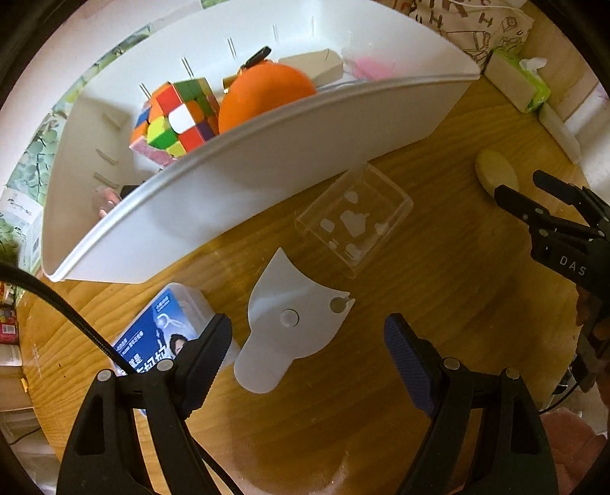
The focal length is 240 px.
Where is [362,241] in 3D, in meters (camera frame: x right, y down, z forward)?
(0.037, -0.008, 0.150)

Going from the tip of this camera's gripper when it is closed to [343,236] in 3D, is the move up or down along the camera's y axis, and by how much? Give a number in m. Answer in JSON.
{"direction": "up", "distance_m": 0.046}

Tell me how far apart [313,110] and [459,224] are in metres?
0.140

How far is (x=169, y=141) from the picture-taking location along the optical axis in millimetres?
130

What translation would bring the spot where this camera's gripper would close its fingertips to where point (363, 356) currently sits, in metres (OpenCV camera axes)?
(0.037, 0.030, 0.005)

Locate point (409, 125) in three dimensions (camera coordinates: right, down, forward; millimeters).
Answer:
(72, -90, 134)

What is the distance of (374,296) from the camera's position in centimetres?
14.4

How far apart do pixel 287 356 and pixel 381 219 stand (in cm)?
10.7

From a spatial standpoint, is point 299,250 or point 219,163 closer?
point 219,163

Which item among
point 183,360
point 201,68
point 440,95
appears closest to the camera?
point 183,360

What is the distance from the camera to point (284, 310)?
0.413 ft

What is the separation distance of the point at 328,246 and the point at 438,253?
82mm

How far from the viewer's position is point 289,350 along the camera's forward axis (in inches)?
4.79

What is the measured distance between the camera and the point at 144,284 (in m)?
0.152

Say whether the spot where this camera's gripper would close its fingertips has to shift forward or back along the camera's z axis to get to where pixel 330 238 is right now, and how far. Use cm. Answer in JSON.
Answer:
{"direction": "forward", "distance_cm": 2.2}

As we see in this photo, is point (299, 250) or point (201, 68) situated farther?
point (201, 68)

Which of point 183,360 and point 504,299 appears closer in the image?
point 183,360

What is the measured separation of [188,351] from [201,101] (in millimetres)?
163

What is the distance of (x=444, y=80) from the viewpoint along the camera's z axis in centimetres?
8.7

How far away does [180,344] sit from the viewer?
0.359 feet

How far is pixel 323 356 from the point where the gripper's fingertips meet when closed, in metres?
0.032

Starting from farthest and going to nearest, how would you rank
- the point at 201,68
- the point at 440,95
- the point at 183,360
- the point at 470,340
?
the point at 201,68, the point at 470,340, the point at 440,95, the point at 183,360

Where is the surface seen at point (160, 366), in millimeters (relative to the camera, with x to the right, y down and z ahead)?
(-53, 41, 67)

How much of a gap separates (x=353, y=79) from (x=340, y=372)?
249 mm

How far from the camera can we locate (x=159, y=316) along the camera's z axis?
0.113 m

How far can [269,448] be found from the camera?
12.2 cm

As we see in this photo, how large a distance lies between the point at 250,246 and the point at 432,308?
13.2 centimetres
